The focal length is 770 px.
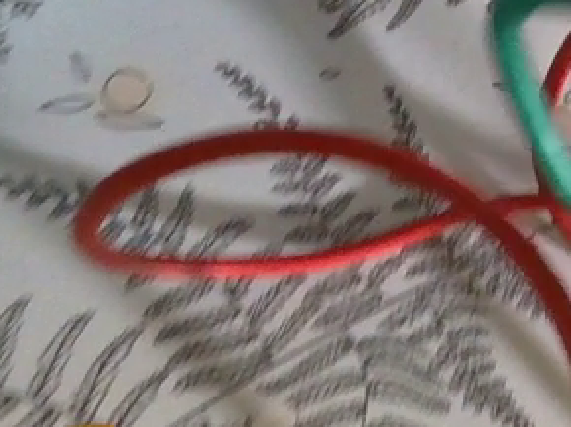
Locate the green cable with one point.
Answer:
(560, 178)

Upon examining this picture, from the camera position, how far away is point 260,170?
12.7cm

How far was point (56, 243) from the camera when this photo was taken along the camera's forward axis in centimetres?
12.5

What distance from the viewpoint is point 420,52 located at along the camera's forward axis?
131mm

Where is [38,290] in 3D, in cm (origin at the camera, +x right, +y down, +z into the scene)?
(-3.7, 1.2, 12.4)

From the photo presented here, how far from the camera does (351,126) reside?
0.13 metres

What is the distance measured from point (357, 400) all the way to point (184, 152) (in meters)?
0.05

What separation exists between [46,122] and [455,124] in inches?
2.65

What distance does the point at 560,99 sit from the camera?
0.13m

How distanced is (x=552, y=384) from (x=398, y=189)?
0.04m

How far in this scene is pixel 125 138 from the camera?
0.421ft

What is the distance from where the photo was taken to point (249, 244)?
0.411 ft

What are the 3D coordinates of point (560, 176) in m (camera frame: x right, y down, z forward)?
(0.046, -0.006, 0.125)

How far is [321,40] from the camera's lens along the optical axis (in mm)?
131
